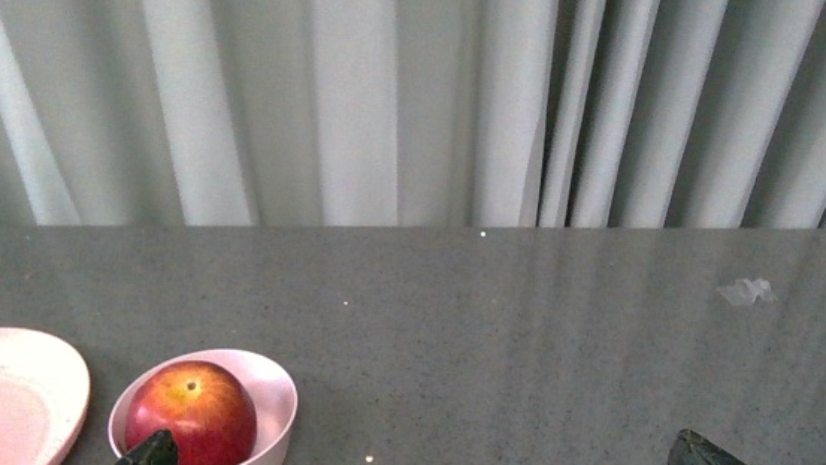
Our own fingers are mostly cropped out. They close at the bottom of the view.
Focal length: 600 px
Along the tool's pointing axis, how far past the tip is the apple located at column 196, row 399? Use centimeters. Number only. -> 20.6
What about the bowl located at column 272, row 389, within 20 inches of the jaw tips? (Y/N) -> Y
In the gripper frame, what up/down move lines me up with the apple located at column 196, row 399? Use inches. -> down by 6.0
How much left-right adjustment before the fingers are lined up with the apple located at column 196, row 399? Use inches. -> left by 4.5
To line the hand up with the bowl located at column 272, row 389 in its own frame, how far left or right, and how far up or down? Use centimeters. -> left by 8.0, down by 18.6
